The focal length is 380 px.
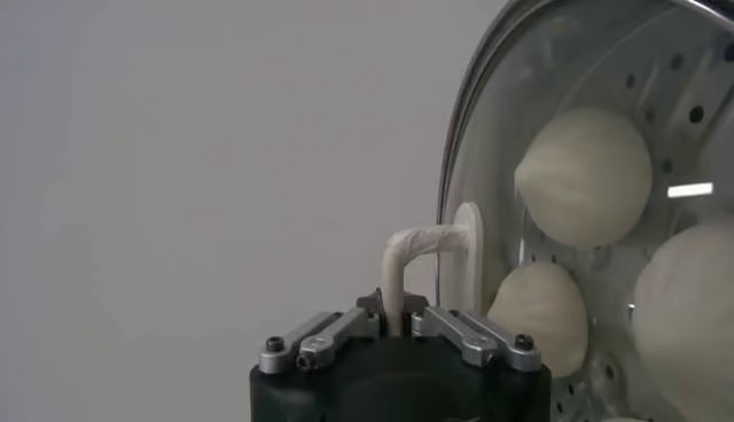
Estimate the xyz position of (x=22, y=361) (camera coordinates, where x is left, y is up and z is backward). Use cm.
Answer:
(39.7, -17.0, -42.8)

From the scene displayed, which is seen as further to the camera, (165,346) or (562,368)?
(165,346)

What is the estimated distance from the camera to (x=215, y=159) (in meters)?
0.508

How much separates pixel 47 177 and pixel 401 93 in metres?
0.474

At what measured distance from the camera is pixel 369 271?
0.505m

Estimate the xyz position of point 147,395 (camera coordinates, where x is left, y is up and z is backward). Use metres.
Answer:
(0.261, -0.215, -0.440)

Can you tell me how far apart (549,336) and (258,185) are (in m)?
0.393

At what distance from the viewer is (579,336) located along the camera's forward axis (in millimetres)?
264

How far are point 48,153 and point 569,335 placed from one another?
0.602 metres

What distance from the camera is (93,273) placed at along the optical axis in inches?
17.83

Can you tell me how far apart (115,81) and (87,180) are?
140mm

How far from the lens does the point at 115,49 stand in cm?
51.5

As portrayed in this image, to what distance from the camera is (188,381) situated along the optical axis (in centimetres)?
45.0

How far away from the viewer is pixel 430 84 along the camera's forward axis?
55.5 cm

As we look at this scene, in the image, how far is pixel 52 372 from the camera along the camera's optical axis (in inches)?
16.94

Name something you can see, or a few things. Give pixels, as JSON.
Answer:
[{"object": "white handle", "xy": [429, 243]}]

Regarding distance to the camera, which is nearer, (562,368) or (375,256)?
(562,368)
